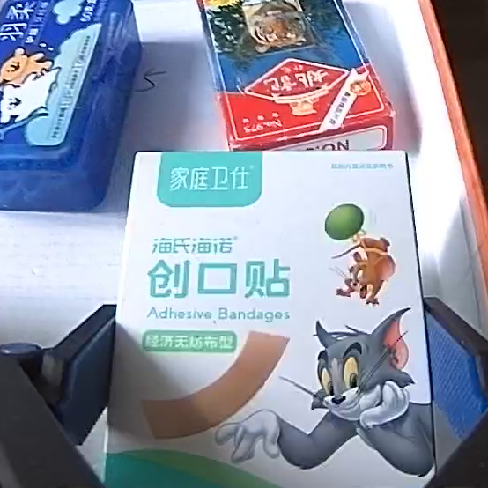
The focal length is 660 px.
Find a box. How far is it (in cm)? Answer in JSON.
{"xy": [293, 75], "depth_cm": 24.0}
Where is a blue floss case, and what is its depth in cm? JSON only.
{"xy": [39, 118], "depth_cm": 21.8}
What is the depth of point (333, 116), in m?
0.23
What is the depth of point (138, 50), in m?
0.26
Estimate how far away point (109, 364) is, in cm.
12.2
